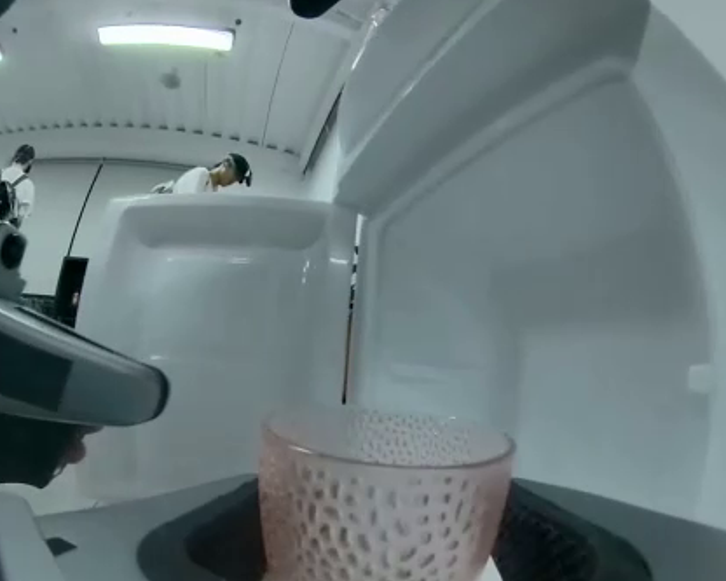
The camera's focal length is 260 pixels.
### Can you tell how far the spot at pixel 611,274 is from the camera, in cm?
About 18.3 cm

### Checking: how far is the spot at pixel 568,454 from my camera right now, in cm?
About 17.4 cm

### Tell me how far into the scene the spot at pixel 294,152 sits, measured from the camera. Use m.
About 3.351 m

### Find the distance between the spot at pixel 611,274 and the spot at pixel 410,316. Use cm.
About 19.8 cm

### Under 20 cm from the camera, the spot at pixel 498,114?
Yes

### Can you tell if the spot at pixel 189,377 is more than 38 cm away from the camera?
No

